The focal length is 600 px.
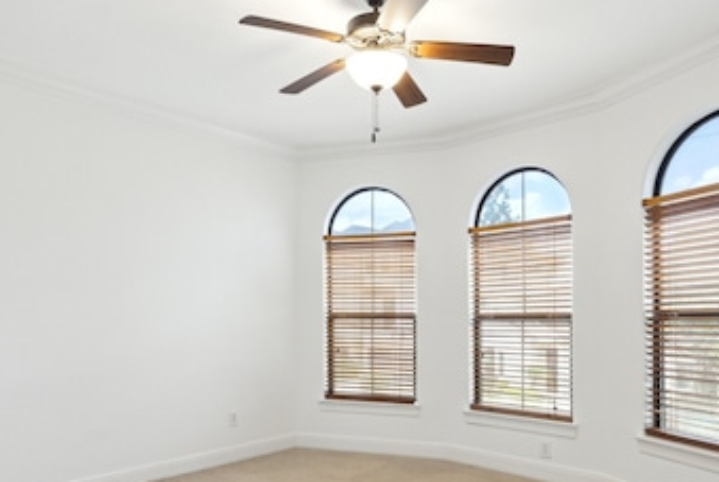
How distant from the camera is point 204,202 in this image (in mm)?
4982

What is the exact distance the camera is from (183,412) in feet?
15.2

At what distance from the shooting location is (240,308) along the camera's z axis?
5166mm

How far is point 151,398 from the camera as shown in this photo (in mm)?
4446

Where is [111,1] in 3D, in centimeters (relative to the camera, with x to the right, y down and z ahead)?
(-120, -114, 317)

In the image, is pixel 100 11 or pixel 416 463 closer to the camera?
pixel 100 11

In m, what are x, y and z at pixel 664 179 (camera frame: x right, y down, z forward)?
(1.95, -0.37, 3.80)

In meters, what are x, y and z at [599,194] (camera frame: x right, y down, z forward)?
(1.68, -0.31, 4.19)

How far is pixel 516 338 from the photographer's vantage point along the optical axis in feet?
15.2

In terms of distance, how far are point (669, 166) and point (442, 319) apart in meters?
2.09

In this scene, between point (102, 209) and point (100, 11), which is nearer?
point (100, 11)

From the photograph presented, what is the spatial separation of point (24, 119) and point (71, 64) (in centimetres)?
47

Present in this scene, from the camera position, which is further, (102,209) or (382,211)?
(382,211)

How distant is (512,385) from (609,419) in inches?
34.4

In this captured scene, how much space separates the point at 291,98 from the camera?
4471 mm

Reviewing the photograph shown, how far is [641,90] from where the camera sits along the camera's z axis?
391 centimetres

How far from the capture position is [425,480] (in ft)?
13.9

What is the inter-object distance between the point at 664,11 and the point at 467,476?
3259 millimetres

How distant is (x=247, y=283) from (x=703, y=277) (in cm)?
350

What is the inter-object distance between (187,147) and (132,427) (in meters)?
2.18

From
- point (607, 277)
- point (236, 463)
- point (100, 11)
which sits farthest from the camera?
point (236, 463)

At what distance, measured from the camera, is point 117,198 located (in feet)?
14.5

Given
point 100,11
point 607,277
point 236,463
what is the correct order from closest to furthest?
point 100,11
point 607,277
point 236,463
